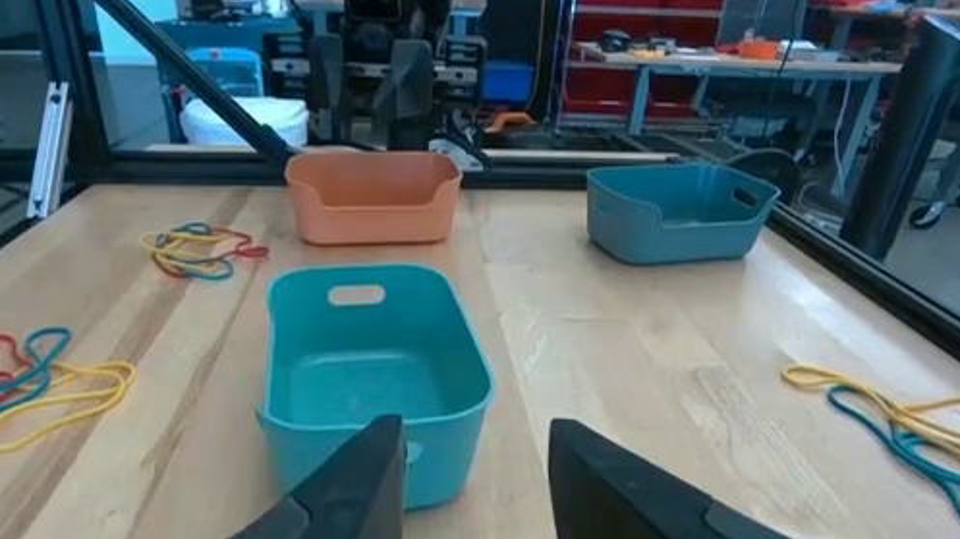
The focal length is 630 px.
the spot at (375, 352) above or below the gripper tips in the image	above
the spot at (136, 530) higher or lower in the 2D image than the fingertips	lower
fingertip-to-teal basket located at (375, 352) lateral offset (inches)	1.5 left
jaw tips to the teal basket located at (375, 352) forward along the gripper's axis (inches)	10.6
